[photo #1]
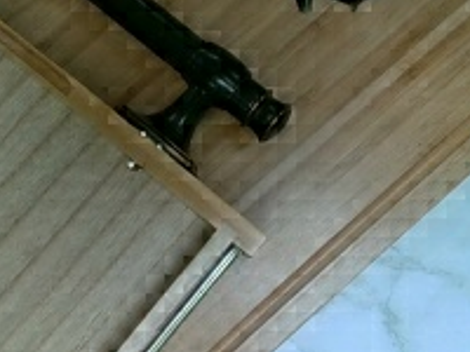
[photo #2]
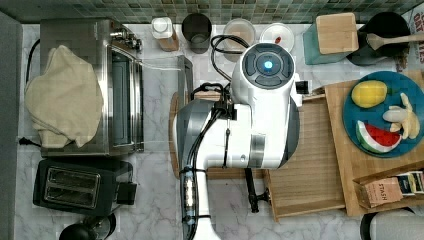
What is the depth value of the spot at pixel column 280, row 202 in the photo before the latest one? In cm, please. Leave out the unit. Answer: 42.5
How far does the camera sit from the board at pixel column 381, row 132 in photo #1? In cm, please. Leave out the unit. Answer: 42.9
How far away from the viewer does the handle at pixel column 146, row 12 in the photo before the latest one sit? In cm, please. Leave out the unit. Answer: 37.0
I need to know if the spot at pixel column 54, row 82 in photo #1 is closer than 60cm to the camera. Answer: yes
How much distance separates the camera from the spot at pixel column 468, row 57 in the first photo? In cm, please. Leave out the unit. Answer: 43.1
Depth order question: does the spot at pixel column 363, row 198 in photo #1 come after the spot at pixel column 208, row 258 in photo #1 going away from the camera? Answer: yes
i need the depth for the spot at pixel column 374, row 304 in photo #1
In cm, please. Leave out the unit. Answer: 43.2
